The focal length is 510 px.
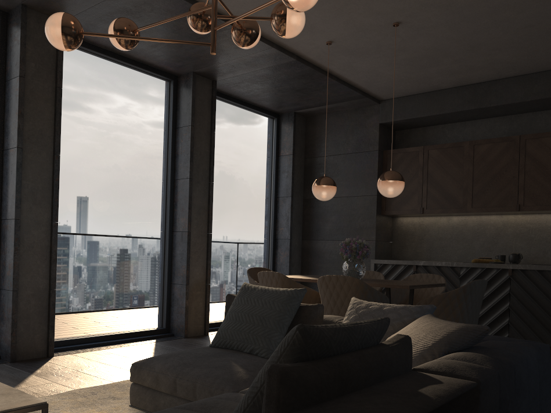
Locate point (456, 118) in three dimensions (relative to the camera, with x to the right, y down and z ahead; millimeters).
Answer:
(2254, -1096, 6560)

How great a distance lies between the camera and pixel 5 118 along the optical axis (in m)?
4.50

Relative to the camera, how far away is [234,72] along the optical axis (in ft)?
19.5

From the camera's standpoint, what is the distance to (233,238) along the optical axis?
22.2ft

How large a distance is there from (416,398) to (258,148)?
6002 mm

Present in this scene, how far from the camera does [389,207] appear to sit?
6.86 m

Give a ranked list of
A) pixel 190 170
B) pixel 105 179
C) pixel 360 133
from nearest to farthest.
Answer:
pixel 105 179
pixel 190 170
pixel 360 133

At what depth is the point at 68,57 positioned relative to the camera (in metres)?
5.07

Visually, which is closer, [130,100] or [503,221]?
[130,100]

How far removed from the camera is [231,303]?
3.42 m

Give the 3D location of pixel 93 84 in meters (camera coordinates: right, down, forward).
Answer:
(-1.82, -1.21, 5.27)

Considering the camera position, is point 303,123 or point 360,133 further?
point 303,123

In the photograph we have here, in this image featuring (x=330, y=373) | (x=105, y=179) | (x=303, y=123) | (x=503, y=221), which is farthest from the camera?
(x=303, y=123)

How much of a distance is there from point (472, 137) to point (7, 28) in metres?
5.27

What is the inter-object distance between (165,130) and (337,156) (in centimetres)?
251

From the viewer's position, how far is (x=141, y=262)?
5.60 meters

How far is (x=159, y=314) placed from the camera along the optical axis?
18.9 ft

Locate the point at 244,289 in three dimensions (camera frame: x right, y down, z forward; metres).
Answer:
(-0.20, 0.54, 3.31)

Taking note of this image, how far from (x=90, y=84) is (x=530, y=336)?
5.28 metres

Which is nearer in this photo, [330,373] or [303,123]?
[330,373]

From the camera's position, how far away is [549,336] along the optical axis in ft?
17.4

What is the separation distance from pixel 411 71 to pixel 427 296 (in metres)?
2.53

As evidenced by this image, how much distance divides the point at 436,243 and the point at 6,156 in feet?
16.7
